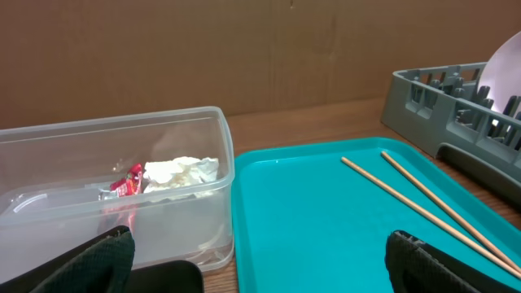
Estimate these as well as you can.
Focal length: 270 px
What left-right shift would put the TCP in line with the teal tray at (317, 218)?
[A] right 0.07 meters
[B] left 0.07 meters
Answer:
A
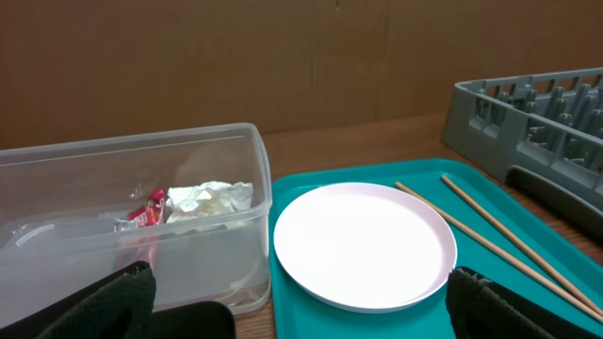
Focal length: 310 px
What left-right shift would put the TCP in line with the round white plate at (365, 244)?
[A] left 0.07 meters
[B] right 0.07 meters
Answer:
B
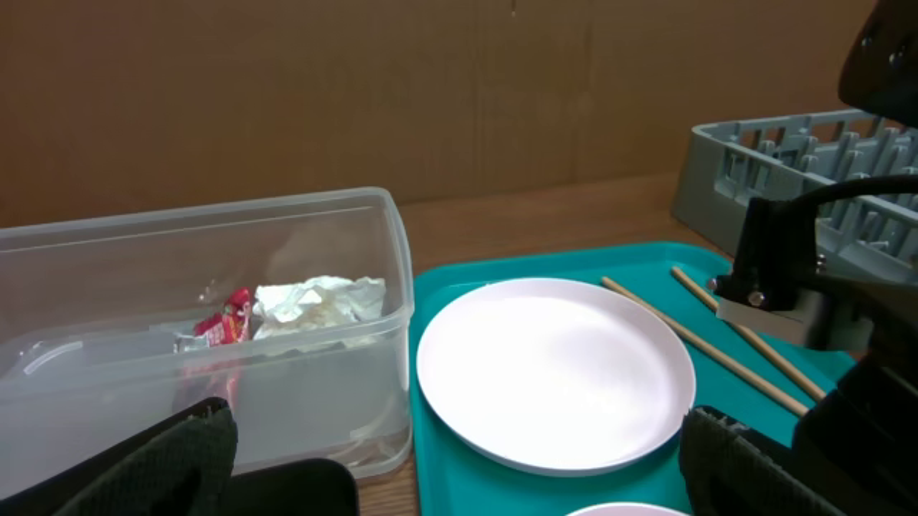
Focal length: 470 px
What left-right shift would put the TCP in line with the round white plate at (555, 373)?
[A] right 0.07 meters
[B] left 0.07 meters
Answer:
A
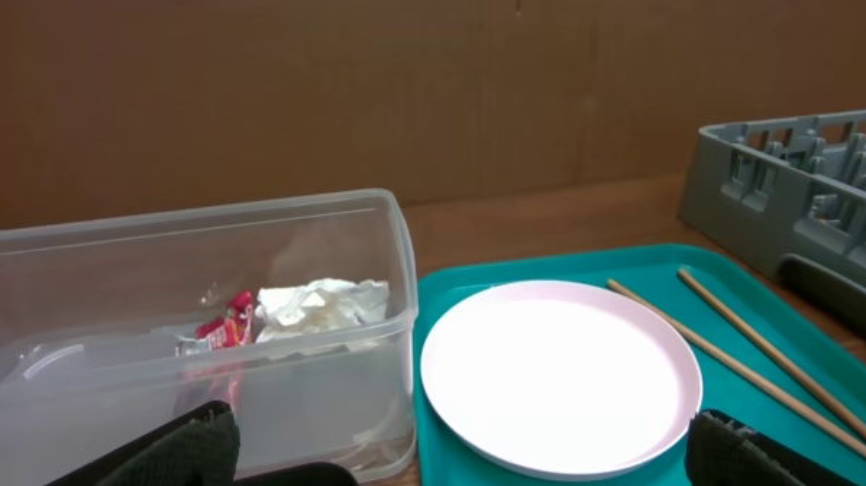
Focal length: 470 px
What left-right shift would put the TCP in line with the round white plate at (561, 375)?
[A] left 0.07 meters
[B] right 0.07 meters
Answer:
B
